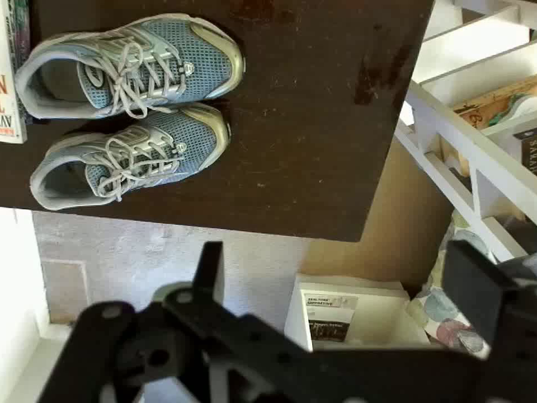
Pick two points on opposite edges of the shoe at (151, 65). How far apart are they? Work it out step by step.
True size ≈ 24.7 cm
Edge pixels: (17, 92), (238, 49)
Size in pixels = √((238 - 17)² + (92 - 49)²) = 225 px
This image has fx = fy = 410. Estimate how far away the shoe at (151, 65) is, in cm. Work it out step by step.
Depth = focal length · true size / size in pixels = 410 · 24.7 / 225 = 45.0 cm
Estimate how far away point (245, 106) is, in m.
0.568
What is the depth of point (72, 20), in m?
0.507
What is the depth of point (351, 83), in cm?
55.7
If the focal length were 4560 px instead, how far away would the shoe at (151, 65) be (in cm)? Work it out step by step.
Depth = focal length · true size / size in pixels = 4560 · 24.7 / 225 = 500.6 cm
